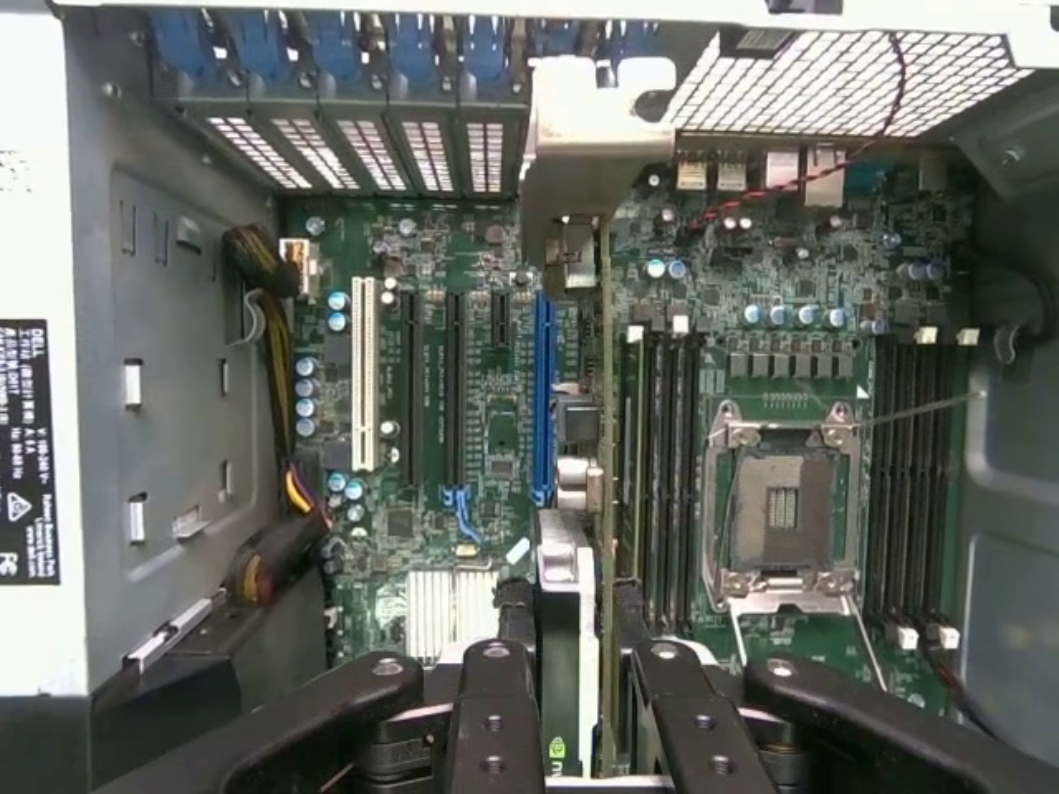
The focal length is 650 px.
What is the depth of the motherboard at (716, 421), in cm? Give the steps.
Real size ≈ 31.8 cm
Endpoints: (296, 388), (958, 441)
Size in the image = √((958 − 296)² + (441 − 388)²) = 664 px
Distance from the camera = focal length × real size ÷ size in the image = 650 × 31.8 ÷ 664 = 31.1 cm
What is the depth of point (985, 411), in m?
0.311
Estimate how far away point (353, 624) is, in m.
0.307
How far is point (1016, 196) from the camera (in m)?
0.278
